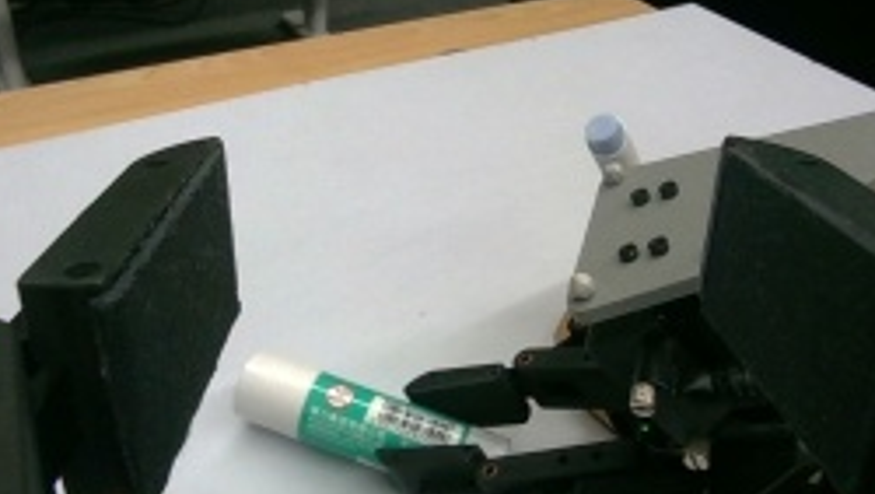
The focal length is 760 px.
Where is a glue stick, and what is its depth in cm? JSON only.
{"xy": [316, 408], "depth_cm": 26.6}
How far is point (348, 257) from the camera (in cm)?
36.7
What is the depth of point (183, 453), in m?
0.27
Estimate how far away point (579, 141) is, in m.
0.48
